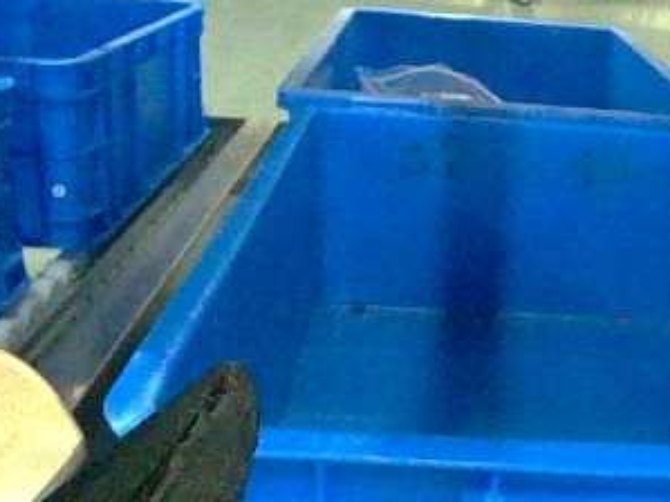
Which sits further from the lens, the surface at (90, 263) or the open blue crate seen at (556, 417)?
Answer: the surface at (90, 263)
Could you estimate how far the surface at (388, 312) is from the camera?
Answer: about 0.708 m
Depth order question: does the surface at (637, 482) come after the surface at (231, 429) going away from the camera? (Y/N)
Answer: Y
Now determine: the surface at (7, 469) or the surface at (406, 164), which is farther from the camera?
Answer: the surface at (406, 164)
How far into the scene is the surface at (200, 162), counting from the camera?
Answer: about 1.055 m
